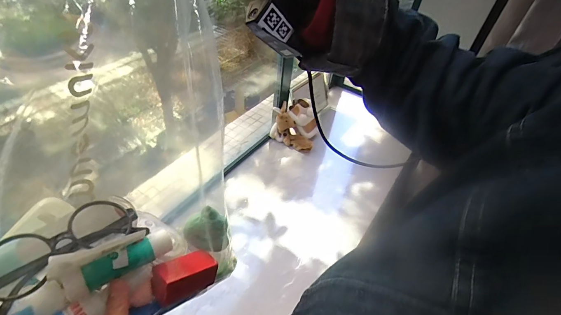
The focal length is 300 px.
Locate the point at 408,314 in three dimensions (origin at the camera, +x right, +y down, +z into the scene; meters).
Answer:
(0.073, 0.089, 0.170)

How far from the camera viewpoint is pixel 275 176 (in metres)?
1.36

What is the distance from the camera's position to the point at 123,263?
0.27m

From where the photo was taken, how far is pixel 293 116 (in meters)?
1.47

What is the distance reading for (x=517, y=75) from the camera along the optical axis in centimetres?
24.4

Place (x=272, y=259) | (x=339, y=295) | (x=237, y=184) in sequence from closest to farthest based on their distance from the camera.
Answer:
(x=339, y=295) → (x=272, y=259) → (x=237, y=184)

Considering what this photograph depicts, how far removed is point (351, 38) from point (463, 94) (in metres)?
0.12

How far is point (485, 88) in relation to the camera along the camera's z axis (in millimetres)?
255

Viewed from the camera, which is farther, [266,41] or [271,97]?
[271,97]

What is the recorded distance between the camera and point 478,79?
0.26 metres

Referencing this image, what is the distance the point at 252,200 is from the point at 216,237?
3.008 feet

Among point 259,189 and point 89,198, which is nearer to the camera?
point 89,198

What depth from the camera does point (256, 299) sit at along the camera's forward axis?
37.85 inches

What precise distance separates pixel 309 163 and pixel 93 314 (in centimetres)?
120.5

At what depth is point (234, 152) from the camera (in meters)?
1.45

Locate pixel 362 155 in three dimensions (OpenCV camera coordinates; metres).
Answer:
(0.415, -0.011, 1.514)

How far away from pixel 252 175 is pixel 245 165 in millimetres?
59

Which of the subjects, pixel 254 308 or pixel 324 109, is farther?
pixel 324 109

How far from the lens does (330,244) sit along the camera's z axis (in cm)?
113.0

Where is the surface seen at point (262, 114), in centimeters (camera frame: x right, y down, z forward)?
(-10.1, -24.3, 169.2)

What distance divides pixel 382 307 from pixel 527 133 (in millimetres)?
151

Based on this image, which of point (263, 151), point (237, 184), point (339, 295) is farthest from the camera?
point (263, 151)

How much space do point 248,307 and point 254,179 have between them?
535 mm
